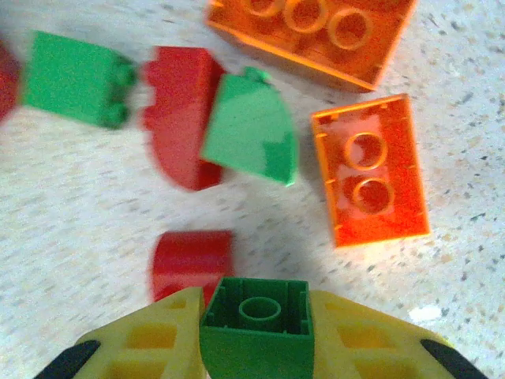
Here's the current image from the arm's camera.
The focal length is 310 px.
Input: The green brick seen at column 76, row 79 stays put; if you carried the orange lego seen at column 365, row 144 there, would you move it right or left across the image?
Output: left
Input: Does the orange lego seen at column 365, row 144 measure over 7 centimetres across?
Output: no
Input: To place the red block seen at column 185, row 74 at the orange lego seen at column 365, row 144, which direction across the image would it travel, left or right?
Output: right
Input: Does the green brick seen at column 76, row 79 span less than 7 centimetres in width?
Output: yes
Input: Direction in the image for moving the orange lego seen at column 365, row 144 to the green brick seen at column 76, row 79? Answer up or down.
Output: up
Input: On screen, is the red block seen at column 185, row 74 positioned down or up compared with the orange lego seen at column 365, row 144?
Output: up
